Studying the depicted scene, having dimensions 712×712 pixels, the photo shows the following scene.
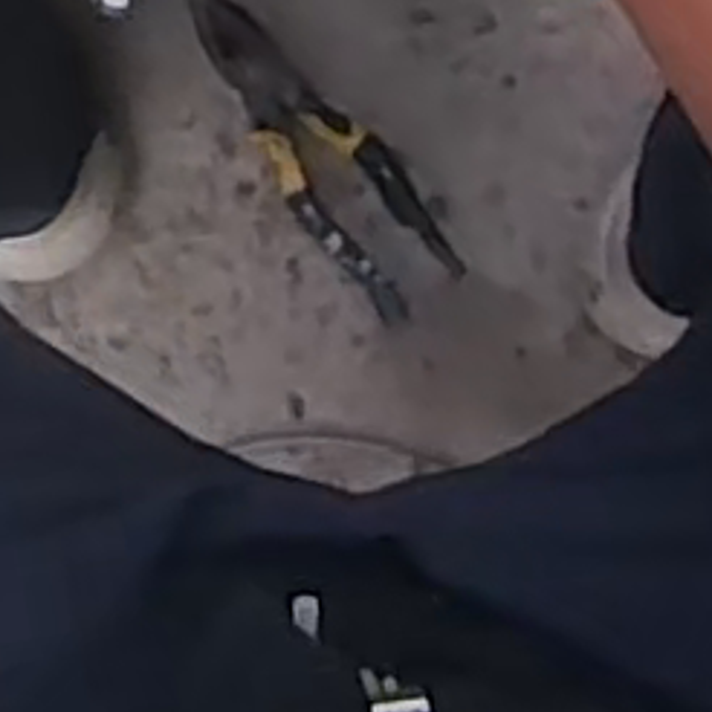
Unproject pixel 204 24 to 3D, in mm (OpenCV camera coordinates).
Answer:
(-76, -163, 902)

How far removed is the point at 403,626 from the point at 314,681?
3.0cm

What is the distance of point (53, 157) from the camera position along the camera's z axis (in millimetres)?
813

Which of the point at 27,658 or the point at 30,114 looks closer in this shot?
the point at 27,658

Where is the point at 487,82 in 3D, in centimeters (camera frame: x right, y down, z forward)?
(6.5, -13.7, 92.5)

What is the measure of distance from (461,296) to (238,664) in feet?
1.50

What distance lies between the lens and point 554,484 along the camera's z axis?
49.9 centimetres

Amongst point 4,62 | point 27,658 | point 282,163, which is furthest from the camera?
point 282,163

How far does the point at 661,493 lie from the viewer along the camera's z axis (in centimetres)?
46.9

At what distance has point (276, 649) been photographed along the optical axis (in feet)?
1.65

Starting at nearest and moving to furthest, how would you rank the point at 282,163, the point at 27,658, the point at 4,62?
the point at 27,658 → the point at 4,62 → the point at 282,163

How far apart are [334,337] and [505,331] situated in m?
0.09

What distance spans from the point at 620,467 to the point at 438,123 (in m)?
0.48

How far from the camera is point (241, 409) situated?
0.94m

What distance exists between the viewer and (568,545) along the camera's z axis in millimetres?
491

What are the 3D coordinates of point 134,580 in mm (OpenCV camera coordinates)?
(-63, 63, 503)

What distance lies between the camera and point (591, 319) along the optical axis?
933mm

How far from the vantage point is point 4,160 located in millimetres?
750

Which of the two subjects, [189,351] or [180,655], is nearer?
[180,655]

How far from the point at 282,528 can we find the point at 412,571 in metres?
0.04

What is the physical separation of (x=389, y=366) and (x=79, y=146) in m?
0.20

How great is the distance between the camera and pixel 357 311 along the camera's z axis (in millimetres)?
932
